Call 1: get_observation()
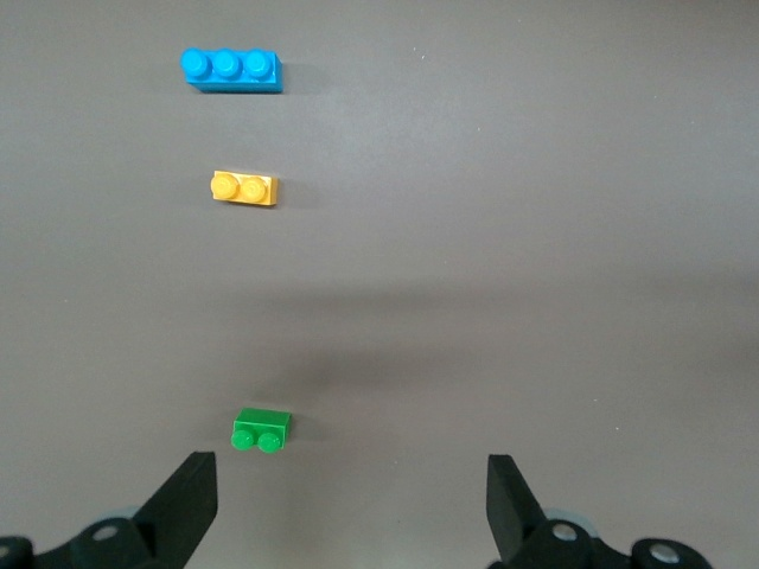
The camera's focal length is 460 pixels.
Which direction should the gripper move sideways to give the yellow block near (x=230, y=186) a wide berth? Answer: right
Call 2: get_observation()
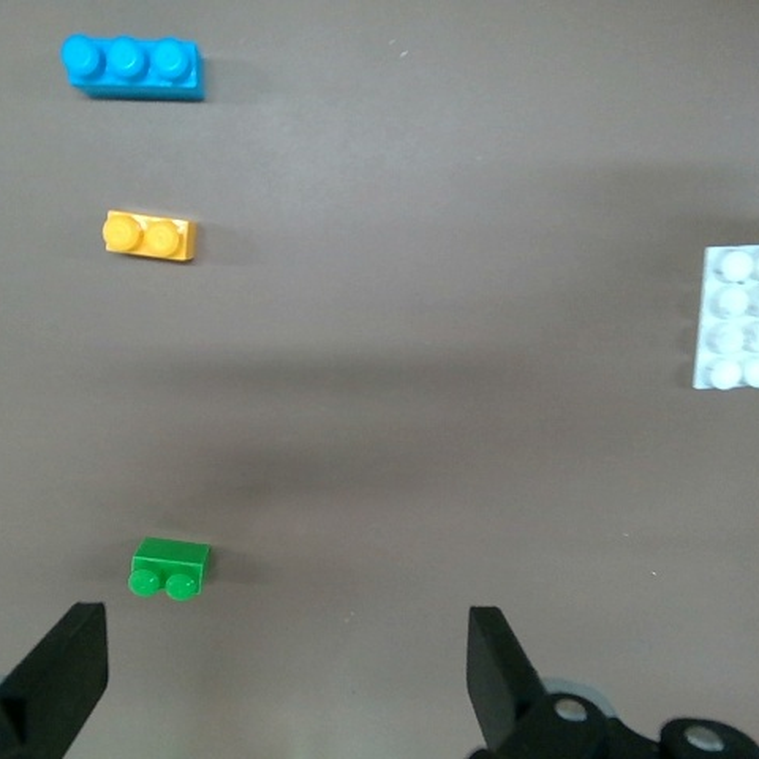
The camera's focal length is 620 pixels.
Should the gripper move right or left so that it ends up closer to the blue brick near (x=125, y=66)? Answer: left
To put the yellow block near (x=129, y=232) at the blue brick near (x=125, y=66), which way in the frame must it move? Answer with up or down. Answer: up
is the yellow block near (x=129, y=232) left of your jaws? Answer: yes
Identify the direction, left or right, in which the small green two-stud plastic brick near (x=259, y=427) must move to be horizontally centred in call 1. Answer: right
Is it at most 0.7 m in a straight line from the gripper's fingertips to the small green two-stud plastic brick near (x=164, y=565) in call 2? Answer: yes
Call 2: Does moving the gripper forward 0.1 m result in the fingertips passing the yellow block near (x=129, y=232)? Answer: no
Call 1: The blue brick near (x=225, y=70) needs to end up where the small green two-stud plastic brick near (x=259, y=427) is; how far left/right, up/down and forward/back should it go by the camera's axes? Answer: right by 0.009 m, then down by 0.389 m, then forward by 0.095 m
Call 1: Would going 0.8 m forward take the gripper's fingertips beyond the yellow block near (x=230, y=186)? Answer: yes
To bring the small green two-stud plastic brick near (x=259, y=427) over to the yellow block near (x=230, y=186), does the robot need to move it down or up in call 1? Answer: up
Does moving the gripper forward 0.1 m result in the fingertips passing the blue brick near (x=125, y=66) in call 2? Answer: no
